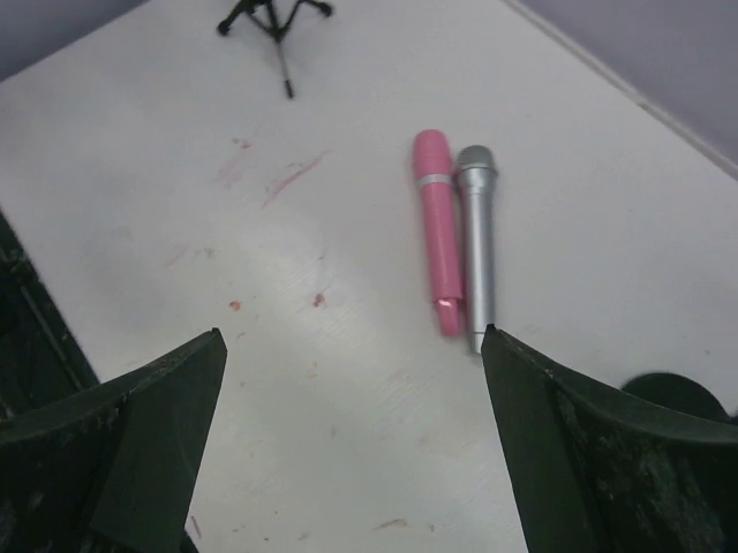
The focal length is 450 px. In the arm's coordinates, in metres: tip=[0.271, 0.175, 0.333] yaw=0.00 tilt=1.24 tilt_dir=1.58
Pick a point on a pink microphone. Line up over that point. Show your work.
Pink microphone: pixel (431, 154)
Going straight down, the gripper lands at: (375, 415)
Error right in the picture ~ 0.066 m
Error up in the picture ~ 0.276 m
Picture right, in the arm's axes = (cos(yaw), sin(yaw)) = (cos(0.00), sin(0.00)) = (1.000, 0.000)
Picture up, in the arm's axes = (-sin(yaw), cos(yaw)) = (0.000, 1.000)
Move = error right * picture right + error up * picture up = 0.066 * (1.000, 0.000) + 0.276 * (0.000, 1.000) = (0.066, 0.276) m
Target = tip + move = (0.271, 0.175) + (0.066, 0.276) = (0.337, 0.451) m
Length of the move = sqrt(0.066**2 + 0.276**2) = 0.284 m
Already lined up (within 0.02 m)? 0.284 >= 0.02, so no
